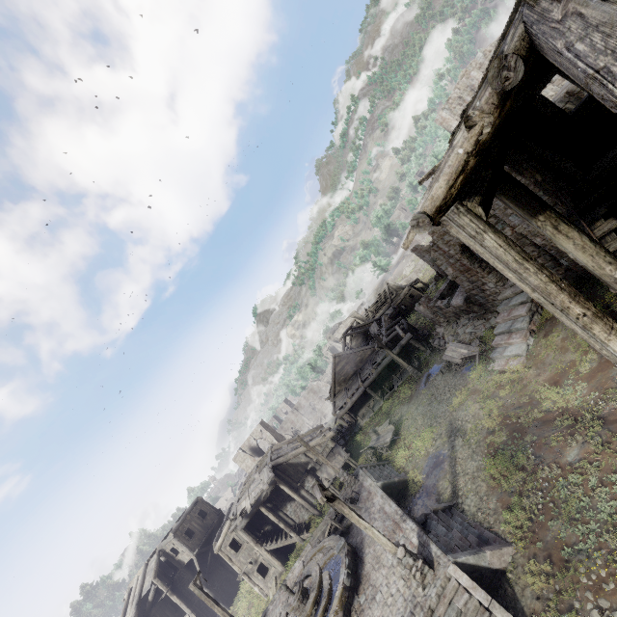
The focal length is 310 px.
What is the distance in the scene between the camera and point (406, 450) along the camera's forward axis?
20.6 meters

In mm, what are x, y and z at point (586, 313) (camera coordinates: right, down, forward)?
(3754, 72, 4164)

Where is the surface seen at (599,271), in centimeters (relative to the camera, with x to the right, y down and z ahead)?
(536, -68, 568)

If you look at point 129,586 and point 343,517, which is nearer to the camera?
point 343,517

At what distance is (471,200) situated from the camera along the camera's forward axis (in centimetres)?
436

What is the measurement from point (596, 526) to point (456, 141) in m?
11.2

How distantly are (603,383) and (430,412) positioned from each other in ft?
35.1

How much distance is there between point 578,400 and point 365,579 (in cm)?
1144

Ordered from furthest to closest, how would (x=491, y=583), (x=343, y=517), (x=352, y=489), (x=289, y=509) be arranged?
(x=289, y=509) → (x=352, y=489) → (x=343, y=517) → (x=491, y=583)

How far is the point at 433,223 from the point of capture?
4520mm

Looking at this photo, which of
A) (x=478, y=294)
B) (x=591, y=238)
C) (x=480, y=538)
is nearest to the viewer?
(x=591, y=238)

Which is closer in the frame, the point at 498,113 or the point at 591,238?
the point at 498,113

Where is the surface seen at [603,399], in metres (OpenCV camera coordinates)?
(11.02, 3.41, 11.54)

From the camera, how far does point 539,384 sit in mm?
14883

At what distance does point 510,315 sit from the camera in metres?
18.2

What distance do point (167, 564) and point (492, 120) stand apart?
4608cm

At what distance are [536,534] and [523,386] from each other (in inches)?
292

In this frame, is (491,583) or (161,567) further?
(161,567)

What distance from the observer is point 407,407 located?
25156mm

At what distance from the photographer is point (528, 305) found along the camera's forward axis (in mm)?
17250

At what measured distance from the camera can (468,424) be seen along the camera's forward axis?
1669 cm

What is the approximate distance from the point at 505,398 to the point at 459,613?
967 cm

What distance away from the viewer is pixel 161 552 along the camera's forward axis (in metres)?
30.1
